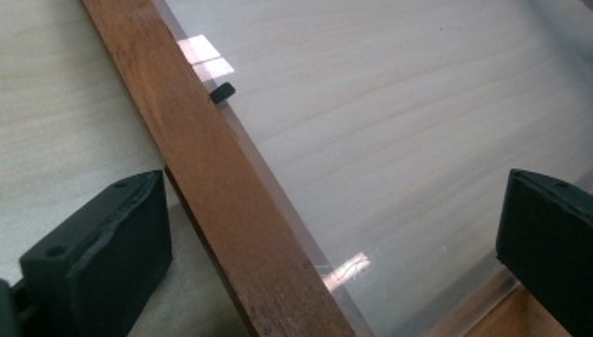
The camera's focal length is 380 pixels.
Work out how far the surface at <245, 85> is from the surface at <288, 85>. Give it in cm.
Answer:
The 3D distance between the surface at <245, 85> and the surface at <288, 85> comes to 1.7 centimeters.
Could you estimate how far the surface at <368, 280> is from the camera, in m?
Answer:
Relative to the camera, the surface at <368, 280> sits at a depth of 0.129 meters.
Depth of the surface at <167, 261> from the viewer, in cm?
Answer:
The camera sees the surface at <167, 261> at a depth of 9.2 centimeters.
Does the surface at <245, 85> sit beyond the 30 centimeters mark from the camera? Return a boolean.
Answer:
False
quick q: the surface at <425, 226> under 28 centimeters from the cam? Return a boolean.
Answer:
True
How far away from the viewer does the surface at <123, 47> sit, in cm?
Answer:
The distance between the lens and the surface at <123, 47> is 9.0 centimeters.
